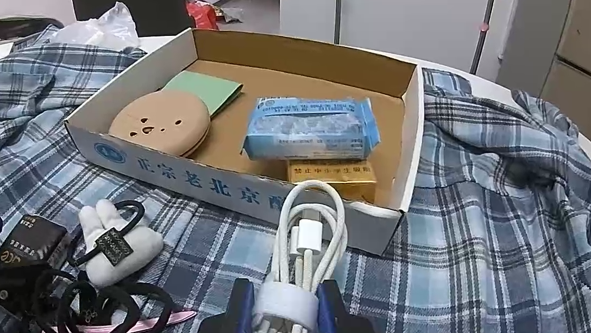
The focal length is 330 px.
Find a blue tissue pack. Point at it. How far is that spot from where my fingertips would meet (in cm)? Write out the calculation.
Where the fingertips would meet: pixel (282, 295), depth ≈ 12.9 cm
Blue tissue pack: pixel (309, 128), depth ≈ 19.0 cm
Ahead = object depth - fingertip depth = 19.0 - 12.9 = 6.1 cm
Right of the fingertips ≈ 1.6 cm
Down from the fingertips ≈ -7.9 cm
Total distance = √(ahead² + right² + down²) = √(6.1² + 1.6² + (-7.9)²) = 10.1 cm
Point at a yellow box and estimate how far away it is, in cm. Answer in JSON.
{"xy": [331, 172], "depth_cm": 19.7}
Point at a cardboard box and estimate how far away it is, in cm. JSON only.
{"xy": [228, 191], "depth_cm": 18.7}
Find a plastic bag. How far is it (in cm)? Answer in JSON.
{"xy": [103, 28], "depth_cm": 36.0}
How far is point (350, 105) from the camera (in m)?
0.192
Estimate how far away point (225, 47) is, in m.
0.320
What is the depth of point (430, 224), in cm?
20.0
